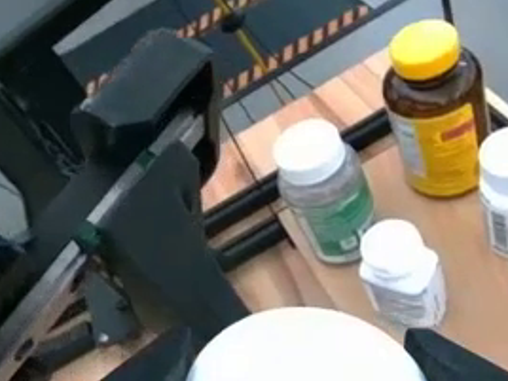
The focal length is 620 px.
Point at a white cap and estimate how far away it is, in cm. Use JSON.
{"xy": [309, 146], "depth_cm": 44.9}
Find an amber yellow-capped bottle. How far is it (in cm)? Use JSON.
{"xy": [435, 74], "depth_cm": 43.3}
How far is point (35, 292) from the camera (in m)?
0.146
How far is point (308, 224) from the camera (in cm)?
48.4
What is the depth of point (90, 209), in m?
0.151
